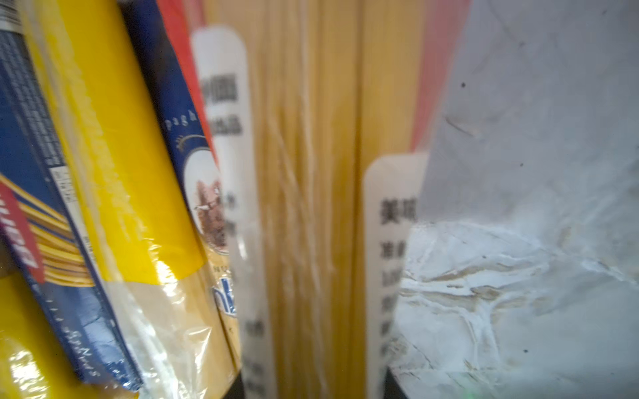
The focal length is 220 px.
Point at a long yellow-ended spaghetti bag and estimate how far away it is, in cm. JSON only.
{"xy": [149, 256], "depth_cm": 12.0}
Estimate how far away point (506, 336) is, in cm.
14.1
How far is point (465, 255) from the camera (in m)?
0.132
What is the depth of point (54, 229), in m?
0.135
